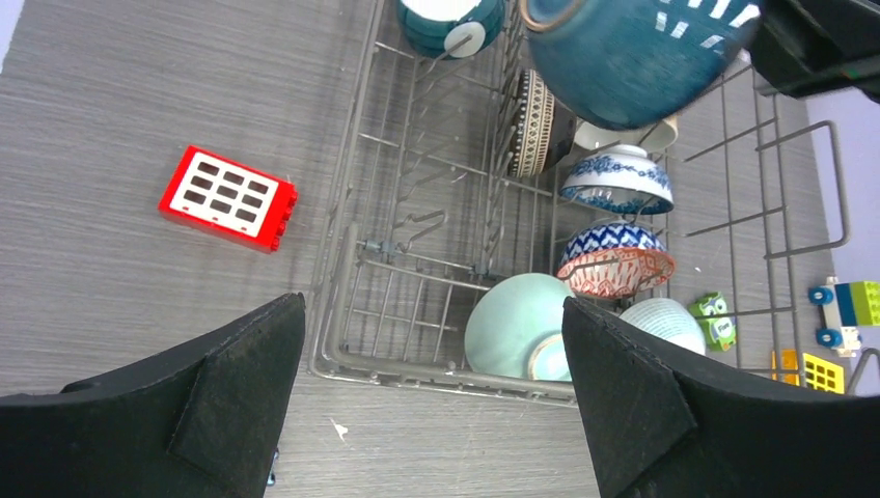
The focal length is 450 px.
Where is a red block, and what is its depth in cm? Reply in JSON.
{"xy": [229, 198], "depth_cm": 39.1}
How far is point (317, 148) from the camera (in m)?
0.463
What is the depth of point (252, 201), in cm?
39.7
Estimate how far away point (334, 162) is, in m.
0.466
